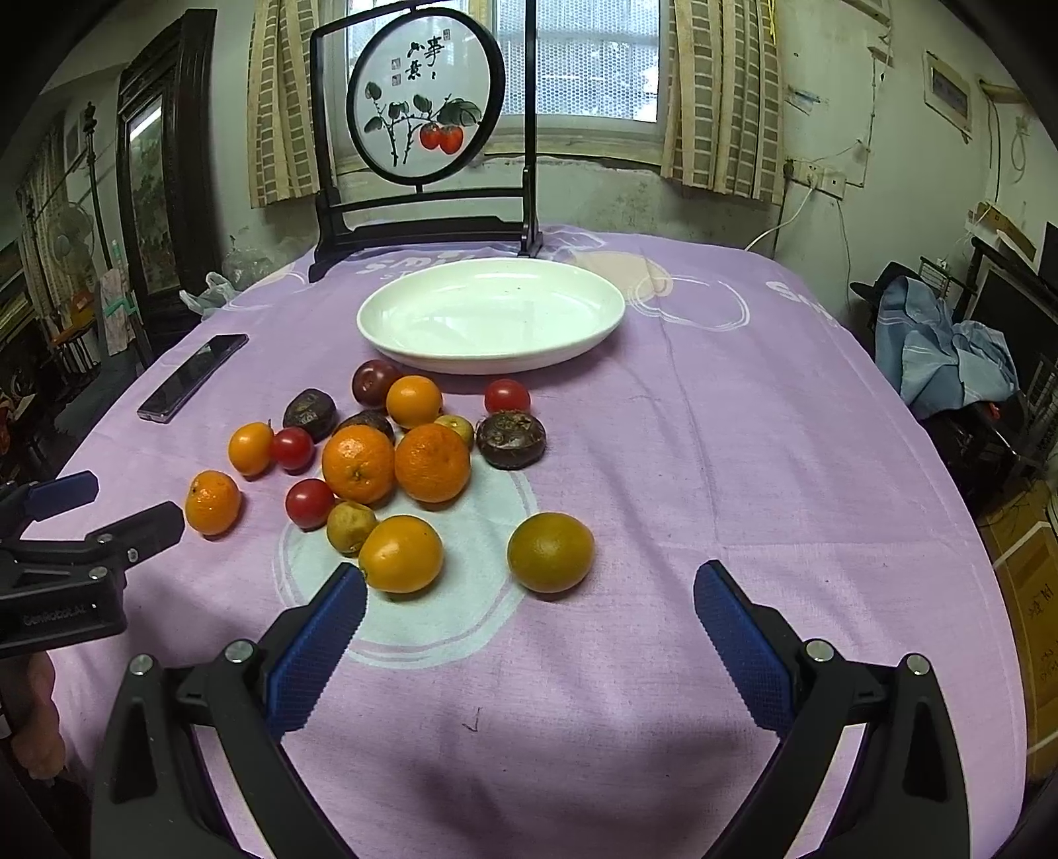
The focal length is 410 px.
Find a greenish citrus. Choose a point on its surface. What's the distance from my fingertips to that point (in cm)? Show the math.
Where the fingertips would meet: pixel (535, 562), depth ≈ 12.9 cm
Greenish citrus: pixel (550, 552), depth ≈ 17.4 cm
Ahead = object depth - fingertip depth = 17.4 - 12.9 = 4.5 cm
Right of the fingertips ≈ 0.7 cm
Down from the fingertips ≈ 0.8 cm
Total distance = √(ahead² + right² + down²) = √(4.5² + 0.7² + 0.8²) = 4.6 cm
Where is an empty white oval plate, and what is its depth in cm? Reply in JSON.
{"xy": [492, 314], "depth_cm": 40.5}
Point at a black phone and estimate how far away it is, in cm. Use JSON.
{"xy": [194, 376], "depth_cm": 33.6}
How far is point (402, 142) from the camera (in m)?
0.461
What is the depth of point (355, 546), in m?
0.197
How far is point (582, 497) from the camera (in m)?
0.234
